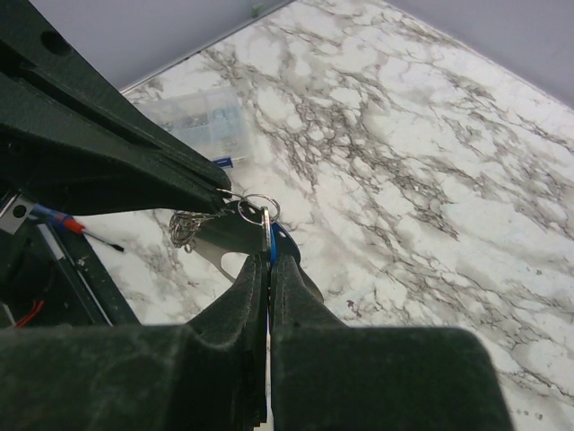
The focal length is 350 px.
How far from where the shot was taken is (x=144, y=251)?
0.47 meters

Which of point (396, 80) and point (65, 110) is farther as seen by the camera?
point (396, 80)

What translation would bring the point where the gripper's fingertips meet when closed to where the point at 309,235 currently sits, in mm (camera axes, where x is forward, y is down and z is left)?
(325, 4, -33)

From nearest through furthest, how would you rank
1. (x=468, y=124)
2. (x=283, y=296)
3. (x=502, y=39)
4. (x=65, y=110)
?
(x=283, y=296) → (x=65, y=110) → (x=468, y=124) → (x=502, y=39)

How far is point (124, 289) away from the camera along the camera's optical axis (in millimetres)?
446

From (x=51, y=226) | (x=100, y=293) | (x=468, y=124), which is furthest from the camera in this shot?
(x=468, y=124)

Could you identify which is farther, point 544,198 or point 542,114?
point 542,114

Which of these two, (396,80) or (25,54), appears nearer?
(25,54)

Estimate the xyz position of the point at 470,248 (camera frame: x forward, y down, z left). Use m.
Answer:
(0.459, 0.040, -0.237)

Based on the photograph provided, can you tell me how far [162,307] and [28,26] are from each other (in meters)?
0.37

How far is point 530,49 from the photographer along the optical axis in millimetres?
577

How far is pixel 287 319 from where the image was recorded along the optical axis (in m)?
0.08

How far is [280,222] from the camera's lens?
0.48 m

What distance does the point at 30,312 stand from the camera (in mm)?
428

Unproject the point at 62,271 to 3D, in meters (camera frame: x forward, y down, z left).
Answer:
(0.456, 0.070, 0.298)

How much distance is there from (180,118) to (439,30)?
51.8 centimetres

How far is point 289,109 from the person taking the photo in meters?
0.58

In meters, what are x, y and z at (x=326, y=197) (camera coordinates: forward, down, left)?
(0.500, -0.028, -0.051)

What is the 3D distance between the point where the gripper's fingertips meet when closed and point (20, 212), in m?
0.12

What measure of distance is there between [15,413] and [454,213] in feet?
1.70

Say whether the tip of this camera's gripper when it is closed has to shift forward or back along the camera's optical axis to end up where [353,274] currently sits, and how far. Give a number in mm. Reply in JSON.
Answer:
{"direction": "forward", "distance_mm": 298}

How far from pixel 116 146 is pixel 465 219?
465mm

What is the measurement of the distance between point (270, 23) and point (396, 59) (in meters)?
0.26

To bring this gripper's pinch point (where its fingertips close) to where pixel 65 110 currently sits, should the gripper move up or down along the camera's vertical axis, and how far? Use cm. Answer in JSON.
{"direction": "up", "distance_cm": 5.7}

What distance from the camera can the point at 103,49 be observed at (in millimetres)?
596

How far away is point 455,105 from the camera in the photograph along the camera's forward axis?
57.7cm

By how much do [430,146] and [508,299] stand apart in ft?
0.80
